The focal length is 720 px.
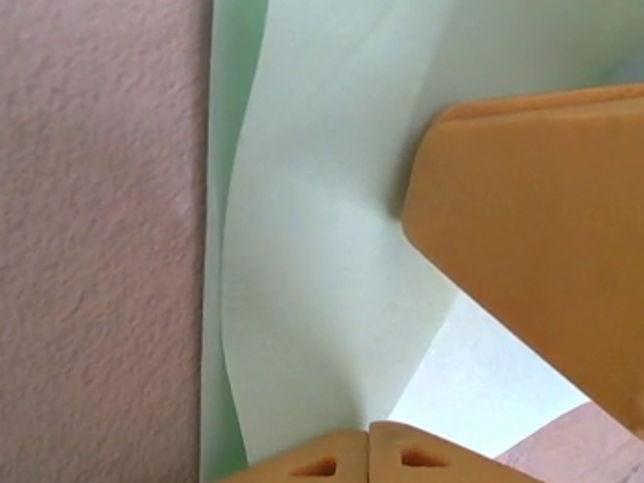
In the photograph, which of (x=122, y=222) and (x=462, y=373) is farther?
(x=462, y=373)

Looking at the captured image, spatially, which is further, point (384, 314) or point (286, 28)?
point (384, 314)

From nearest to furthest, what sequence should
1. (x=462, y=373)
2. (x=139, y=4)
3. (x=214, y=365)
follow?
(x=139, y=4) < (x=214, y=365) < (x=462, y=373)

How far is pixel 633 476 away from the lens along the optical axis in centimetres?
21.6

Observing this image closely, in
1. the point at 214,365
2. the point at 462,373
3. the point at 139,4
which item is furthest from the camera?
the point at 462,373

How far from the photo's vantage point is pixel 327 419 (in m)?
0.099

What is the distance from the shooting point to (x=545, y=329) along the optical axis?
7.4 cm

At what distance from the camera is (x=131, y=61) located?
61 millimetres

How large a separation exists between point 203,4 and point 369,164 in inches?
1.15

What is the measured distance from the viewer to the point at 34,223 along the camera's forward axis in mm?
62

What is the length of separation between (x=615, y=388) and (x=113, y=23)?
0.057 metres

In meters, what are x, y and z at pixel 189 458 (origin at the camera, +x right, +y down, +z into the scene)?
(-0.015, 0.025, 0.086)

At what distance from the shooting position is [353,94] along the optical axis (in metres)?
0.079

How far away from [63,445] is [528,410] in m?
0.098

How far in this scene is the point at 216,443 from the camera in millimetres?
87

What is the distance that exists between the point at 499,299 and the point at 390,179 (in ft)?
0.066

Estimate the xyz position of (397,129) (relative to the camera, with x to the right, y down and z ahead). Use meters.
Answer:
(0.009, -0.013, 0.085)

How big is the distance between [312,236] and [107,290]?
0.080 feet

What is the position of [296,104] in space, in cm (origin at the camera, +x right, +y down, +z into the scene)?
(-0.3, -1.4, 7.4)

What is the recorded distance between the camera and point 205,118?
0.225ft

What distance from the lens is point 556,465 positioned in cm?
16.8
